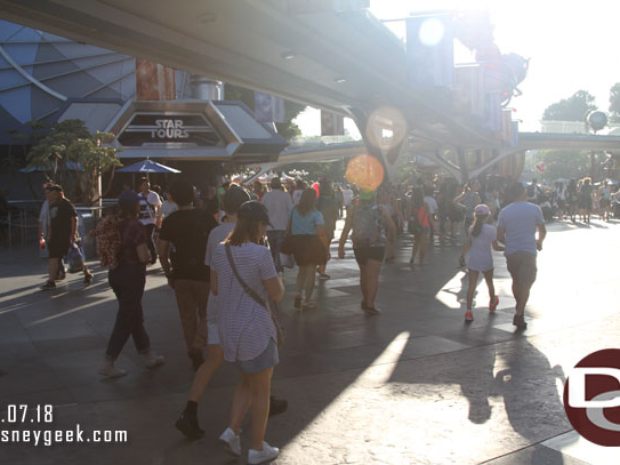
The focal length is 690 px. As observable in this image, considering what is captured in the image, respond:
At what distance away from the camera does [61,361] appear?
22.5 feet

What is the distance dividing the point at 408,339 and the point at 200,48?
1001 centimetres

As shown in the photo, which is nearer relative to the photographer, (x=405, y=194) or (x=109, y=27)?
(x=109, y=27)

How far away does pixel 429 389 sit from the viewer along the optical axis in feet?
19.2

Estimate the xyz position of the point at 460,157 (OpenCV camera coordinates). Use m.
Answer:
(16.81, -8.40, 76.45)

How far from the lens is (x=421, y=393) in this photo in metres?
5.74

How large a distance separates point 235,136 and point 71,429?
87.8ft

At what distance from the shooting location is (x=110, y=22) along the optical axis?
1210 centimetres

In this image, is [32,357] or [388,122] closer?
[32,357]

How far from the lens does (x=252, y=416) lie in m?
4.31

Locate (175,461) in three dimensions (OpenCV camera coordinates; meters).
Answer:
(-0.85, 1.44, 4.37)

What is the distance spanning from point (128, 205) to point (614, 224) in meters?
28.4

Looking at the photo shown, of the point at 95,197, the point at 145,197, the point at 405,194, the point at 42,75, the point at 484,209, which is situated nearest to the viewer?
the point at 484,209

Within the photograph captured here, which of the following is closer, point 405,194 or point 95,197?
point 95,197

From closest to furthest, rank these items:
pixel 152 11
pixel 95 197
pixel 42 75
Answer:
pixel 152 11 → pixel 95 197 → pixel 42 75

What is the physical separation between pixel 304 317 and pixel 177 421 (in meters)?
4.52

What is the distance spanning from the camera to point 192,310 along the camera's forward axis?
251 inches

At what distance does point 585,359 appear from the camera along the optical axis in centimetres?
667

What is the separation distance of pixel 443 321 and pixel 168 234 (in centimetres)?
415

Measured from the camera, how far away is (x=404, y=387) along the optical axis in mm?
5913

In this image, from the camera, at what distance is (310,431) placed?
4884mm

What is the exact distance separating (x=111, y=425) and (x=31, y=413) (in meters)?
0.73

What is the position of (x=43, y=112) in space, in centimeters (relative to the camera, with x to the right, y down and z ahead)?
(-1525, -687, 3985)
